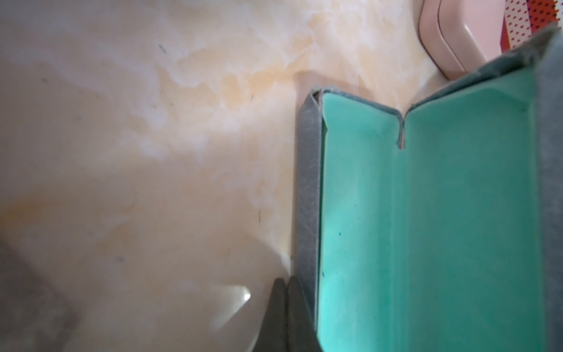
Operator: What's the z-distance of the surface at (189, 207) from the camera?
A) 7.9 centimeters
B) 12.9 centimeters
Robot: A
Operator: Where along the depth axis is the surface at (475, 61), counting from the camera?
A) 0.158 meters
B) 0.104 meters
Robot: A
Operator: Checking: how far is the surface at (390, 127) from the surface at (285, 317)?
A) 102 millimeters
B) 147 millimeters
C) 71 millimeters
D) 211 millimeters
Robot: A
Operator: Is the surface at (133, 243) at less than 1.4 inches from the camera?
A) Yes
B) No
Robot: B
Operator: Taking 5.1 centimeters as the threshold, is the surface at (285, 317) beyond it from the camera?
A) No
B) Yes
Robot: B
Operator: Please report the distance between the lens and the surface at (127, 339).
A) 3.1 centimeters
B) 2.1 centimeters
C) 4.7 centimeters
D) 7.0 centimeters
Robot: D
